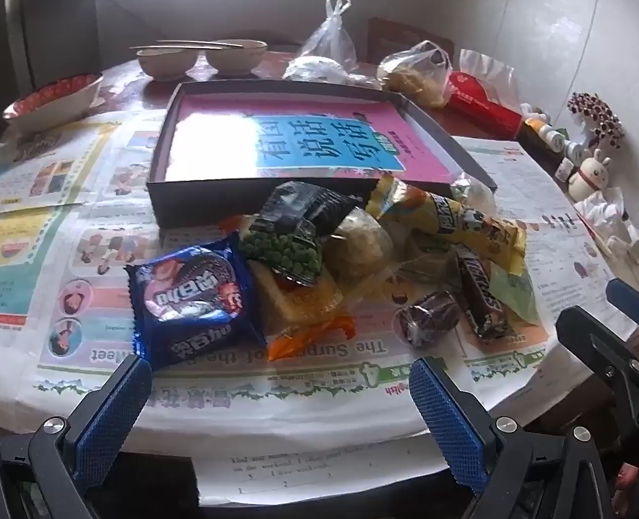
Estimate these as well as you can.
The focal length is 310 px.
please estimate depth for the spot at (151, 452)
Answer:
11.2 centimeters.
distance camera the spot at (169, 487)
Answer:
10.7 centimeters.
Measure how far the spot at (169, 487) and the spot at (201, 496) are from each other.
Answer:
1.8 centimeters.
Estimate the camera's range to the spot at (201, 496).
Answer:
10.6 centimeters.
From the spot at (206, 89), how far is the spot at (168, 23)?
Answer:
107.9 centimeters.
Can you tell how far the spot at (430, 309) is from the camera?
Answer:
17.1 centimeters.
